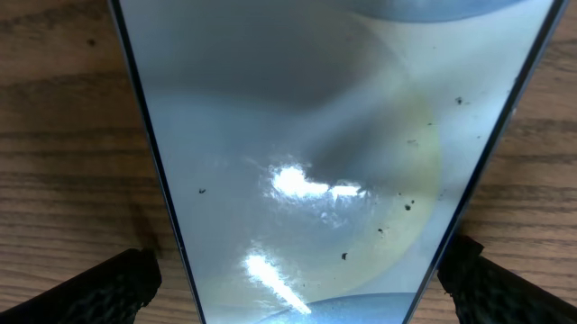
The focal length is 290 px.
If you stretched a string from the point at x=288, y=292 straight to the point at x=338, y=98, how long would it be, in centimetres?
7.5 centimetres
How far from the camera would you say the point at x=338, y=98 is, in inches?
2.6 inches
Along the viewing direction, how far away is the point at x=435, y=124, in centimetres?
6.8 centimetres
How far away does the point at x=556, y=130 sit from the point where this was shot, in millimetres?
69 millimetres
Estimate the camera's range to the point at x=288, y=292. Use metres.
0.107 metres
